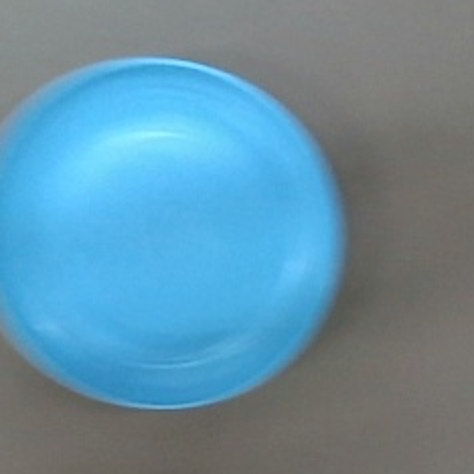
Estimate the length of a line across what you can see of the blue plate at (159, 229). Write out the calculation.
Actual size ≈ 19.6 cm
Edges: (155, 59), (155, 408)
Size in the image = 408 - 59 = 349 px
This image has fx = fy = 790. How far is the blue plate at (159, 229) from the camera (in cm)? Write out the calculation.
Distance from the camera = focal length · actual size / size in the image = 790 · 19.6 / 349 = 44.4 cm
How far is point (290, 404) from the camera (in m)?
0.495
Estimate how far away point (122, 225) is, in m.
0.444
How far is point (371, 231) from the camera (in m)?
0.462
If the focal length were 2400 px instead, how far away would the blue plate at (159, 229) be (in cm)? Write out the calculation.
Distance from the camera = focal length · actual size / size in the image = 2400 · 19.6 / 349 = 134.8 cm
